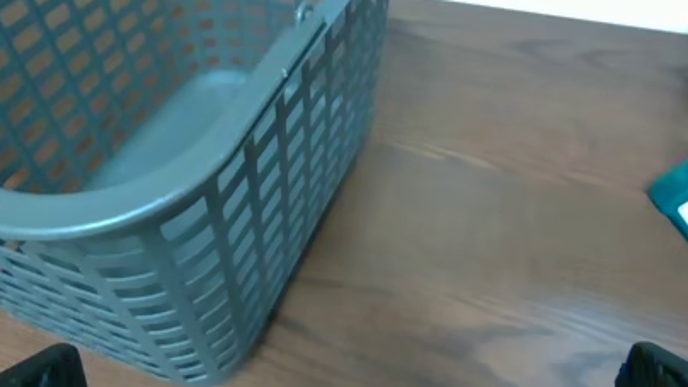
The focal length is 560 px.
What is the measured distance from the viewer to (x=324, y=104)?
0.371 m

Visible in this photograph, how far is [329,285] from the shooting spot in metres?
0.504

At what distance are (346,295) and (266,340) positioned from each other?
0.261 feet

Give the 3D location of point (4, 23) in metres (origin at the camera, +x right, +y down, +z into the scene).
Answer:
(-0.259, -0.130, 0.416)

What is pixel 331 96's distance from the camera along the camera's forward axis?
1.248ft

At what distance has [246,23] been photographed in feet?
2.083

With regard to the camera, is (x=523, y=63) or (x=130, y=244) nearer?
(x=130, y=244)

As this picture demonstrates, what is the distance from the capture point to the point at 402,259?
1.710 feet

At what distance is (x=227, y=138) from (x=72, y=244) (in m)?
0.081

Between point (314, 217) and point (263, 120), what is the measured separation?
21.0 cm

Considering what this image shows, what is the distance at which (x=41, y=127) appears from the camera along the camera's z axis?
1.572 feet

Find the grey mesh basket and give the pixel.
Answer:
[121, 213]

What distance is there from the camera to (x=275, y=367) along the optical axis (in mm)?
453

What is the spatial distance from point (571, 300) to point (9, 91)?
0.500m

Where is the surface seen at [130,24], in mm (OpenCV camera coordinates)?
(-218, -172, 558)

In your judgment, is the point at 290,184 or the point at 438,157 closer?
the point at 290,184

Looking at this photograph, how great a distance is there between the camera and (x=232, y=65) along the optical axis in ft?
2.252

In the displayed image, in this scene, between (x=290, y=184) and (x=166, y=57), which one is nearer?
(x=290, y=184)
